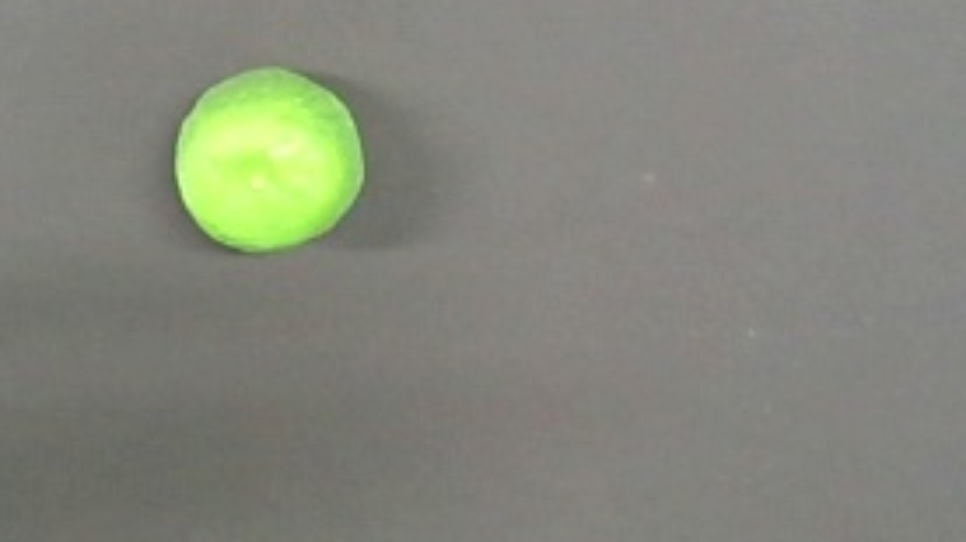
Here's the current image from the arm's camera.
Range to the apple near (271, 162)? ~0.528 m
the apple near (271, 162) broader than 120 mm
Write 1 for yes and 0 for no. 0
